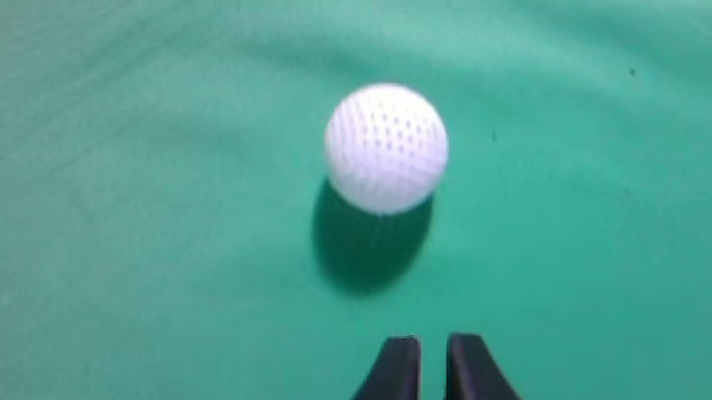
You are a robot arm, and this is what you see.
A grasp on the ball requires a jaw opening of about 3.8 cm.
